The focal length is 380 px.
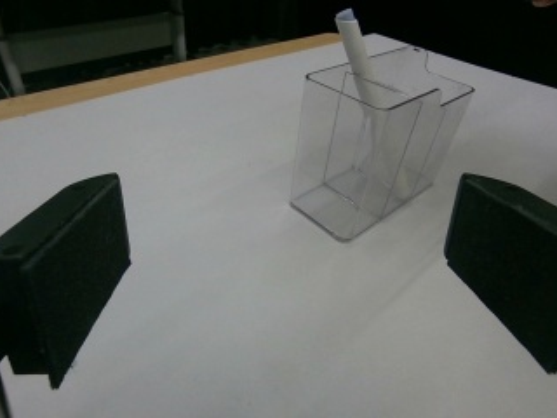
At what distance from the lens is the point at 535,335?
0.078 metres

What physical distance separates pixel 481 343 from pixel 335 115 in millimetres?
155

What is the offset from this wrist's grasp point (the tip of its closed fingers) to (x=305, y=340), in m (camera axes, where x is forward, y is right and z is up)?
(0.097, 0.010, -0.070)

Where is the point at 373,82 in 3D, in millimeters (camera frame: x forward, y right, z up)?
(282, 70, 93)

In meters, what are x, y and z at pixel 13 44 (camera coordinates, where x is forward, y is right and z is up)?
(1.393, -1.019, 0.632)

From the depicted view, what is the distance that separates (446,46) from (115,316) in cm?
100.4

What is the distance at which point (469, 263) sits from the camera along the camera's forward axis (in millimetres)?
95

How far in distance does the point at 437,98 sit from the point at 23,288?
245mm

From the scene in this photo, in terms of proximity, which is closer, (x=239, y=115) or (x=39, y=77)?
(x=239, y=115)

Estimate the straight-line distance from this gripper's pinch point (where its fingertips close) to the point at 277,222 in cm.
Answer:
17.4

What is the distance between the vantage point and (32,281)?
0.059 metres

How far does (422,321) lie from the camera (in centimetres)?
22.6

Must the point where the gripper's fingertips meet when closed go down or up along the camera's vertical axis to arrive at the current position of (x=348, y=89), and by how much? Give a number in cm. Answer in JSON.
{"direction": "up", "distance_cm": 8.7}

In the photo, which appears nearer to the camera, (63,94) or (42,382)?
(42,382)

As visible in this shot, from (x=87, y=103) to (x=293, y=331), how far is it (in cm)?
35.1

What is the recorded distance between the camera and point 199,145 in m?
0.362

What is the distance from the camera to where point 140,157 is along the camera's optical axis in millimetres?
337

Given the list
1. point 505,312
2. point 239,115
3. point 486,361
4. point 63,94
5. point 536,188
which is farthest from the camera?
point 63,94

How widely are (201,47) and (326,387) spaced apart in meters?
2.543

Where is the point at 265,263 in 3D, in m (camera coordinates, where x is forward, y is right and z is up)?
(0.251, -0.009, -0.036)

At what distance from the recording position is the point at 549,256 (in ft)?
0.239

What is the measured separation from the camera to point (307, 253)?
0.262 m

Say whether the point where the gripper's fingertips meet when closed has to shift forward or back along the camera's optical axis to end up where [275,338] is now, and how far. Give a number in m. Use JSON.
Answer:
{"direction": "forward", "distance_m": 0.097}

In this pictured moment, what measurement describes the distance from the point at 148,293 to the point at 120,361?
1.74 inches

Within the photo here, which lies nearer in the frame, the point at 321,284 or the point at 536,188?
the point at 321,284

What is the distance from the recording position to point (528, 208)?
0.080m

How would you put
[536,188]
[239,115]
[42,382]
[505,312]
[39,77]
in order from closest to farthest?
[505,312]
[42,382]
[536,188]
[239,115]
[39,77]
